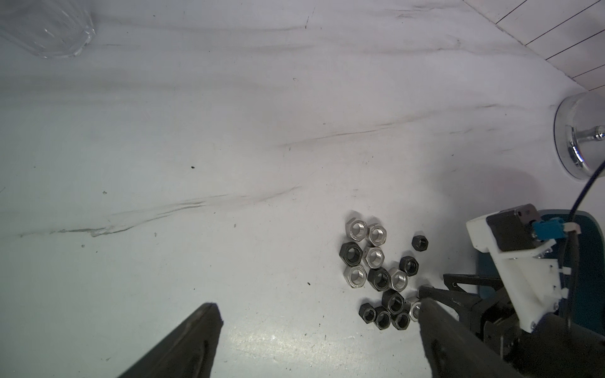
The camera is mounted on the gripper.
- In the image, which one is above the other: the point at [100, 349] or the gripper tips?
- the gripper tips
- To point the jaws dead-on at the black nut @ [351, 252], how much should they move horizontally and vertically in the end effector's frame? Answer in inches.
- 2.0 in right / 3.6 in down
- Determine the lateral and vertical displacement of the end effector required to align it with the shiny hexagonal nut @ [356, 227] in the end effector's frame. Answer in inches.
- 2.2 in right / 2.7 in down
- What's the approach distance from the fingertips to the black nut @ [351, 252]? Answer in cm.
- 13.3 cm
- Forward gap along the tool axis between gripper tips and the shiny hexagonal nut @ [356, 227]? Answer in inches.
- 5.9 in
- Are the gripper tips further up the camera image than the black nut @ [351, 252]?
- no
